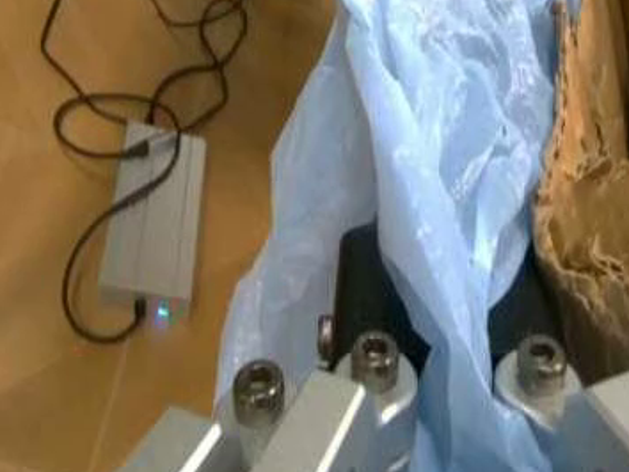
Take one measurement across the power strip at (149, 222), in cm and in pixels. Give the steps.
Physical span ≈ 11.9 cm
Edges: (116, 216), (195, 230)
Span in pixels = sqrt((195 - 116)^2 + (230 - 216)^2) = 80 px
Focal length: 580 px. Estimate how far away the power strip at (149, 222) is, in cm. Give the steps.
Distance from the camera = focal length * physical span / span in pixels = 580 * 11.9 / 80 = 86.3 cm
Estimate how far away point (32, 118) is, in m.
0.951
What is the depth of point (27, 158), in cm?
91.4
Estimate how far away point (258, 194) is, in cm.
105.6
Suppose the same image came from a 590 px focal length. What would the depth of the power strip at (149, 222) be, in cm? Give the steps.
Distance from the camera = focal length * physical span / span in pixels = 590 * 11.9 / 80 = 87.8 cm
